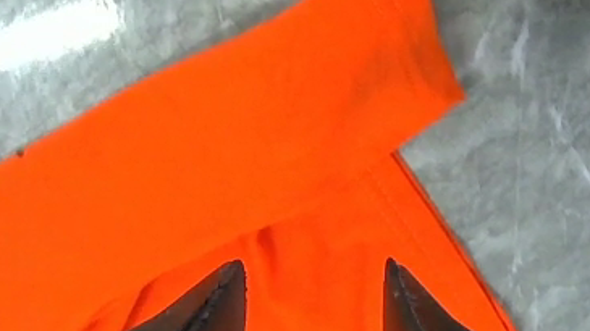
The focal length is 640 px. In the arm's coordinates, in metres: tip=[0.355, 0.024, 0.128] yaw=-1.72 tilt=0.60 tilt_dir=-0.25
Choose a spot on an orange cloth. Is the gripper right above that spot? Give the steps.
Orange cloth: pixel (248, 154)
Going straight down, the gripper lands at: (306, 166)
Offset right in the image ≈ -0.023 m
Offset up in the image ≈ 0.006 m
Image right, in the arm's axes = (cos(yaw), sin(yaw)) = (cos(-1.72), sin(-1.72)) = (-0.149, -0.989)
Image up, in the arm's axes = (-sin(yaw), cos(yaw)) = (0.989, -0.149)
Move = offset right × image right + offset up × image up = -0.023 × (-0.149, -0.989) + 0.006 × (0.989, -0.149) = (0.009, 0.022) m
Goal = tip + move = (0.355, 0.024) + (0.009, 0.022) = (0.364, 0.046) m
Length of the move = √(0.009² + 0.022²) = 0.024 m
Lined up (within 0.02 m)? 0.024 ≥ 0.02, so no
